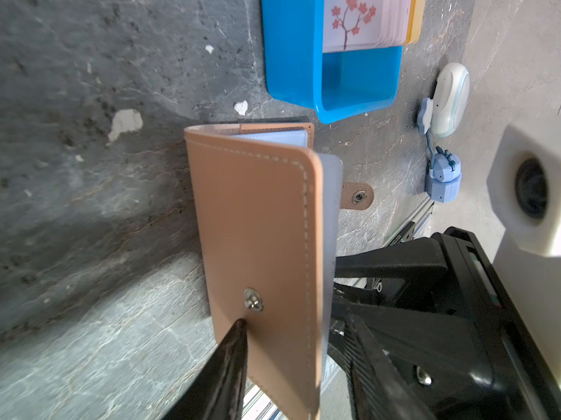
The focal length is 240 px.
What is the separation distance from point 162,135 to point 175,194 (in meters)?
0.024

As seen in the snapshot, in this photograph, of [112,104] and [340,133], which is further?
[340,133]

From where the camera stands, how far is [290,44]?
3.90 inches

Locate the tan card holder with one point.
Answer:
(254, 225)

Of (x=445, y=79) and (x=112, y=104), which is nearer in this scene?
(x=112, y=104)

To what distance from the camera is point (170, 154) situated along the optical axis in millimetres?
102

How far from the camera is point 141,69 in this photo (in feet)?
0.284

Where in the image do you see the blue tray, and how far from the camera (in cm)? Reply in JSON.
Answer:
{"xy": [290, 54], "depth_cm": 10.1}

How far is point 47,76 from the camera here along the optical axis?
0.236ft

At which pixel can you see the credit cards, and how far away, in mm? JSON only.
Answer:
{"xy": [359, 22], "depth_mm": 97}

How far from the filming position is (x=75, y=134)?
80mm

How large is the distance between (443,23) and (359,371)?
1.395 feet

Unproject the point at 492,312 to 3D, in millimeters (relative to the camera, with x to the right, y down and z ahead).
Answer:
(88, 40, 92)

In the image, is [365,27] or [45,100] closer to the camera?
[45,100]

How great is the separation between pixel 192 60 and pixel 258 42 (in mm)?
38

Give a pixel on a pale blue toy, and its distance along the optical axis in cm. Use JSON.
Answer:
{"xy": [443, 177], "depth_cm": 42.7}

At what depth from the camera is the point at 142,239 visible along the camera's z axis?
0.341 ft

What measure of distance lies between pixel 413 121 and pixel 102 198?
35.7 cm

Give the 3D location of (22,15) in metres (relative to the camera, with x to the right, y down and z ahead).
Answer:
(-0.068, -0.048, 0.066)

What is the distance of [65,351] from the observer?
0.096 m

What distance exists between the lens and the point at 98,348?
4.08 inches
